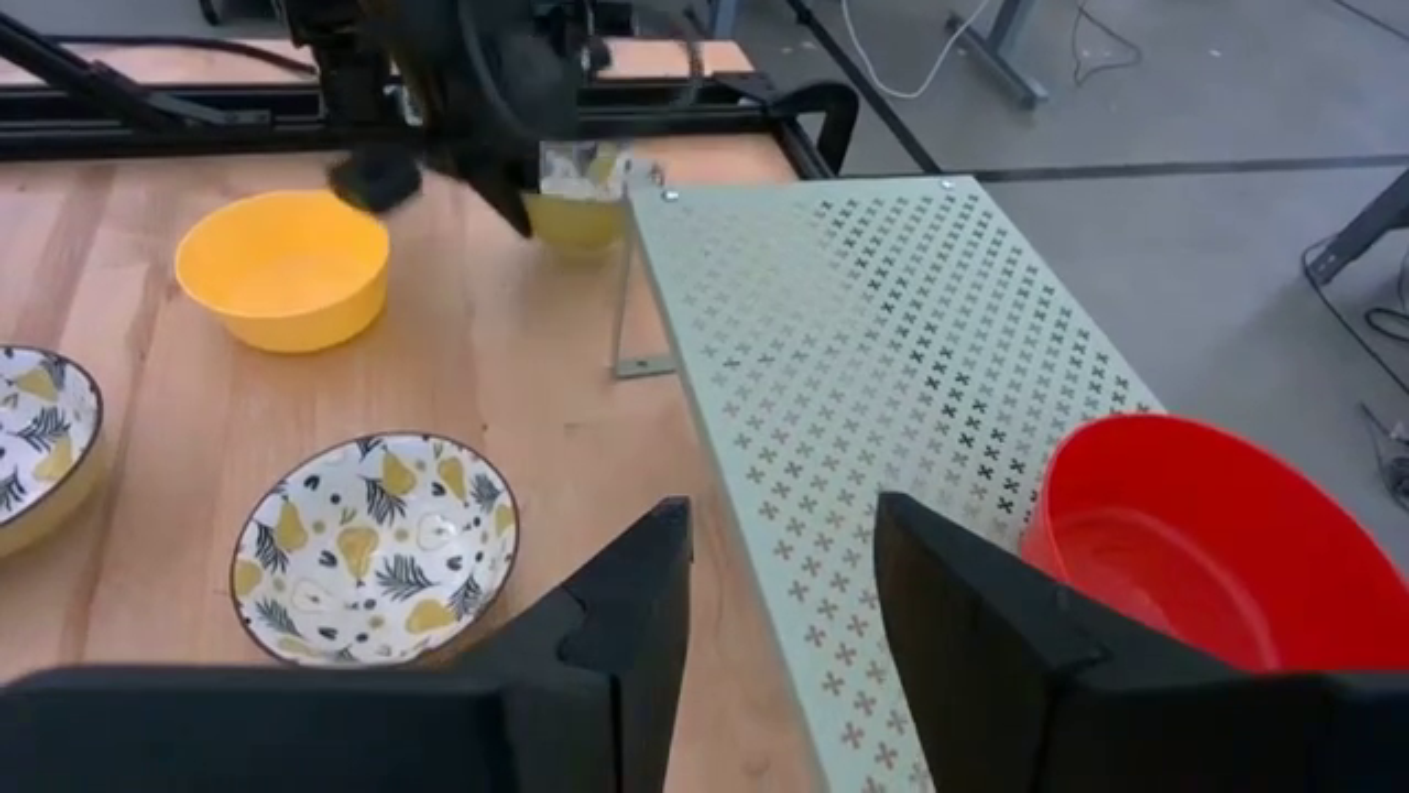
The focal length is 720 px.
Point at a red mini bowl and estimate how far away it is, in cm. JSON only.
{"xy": [1185, 529], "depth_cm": 27.7}
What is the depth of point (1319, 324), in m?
2.065
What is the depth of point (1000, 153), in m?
2.463
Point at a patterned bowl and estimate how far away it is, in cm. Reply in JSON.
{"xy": [379, 538], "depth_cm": 36.5}
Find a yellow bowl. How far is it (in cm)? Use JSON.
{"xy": [280, 256], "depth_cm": 47.7}
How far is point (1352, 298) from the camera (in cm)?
217.0
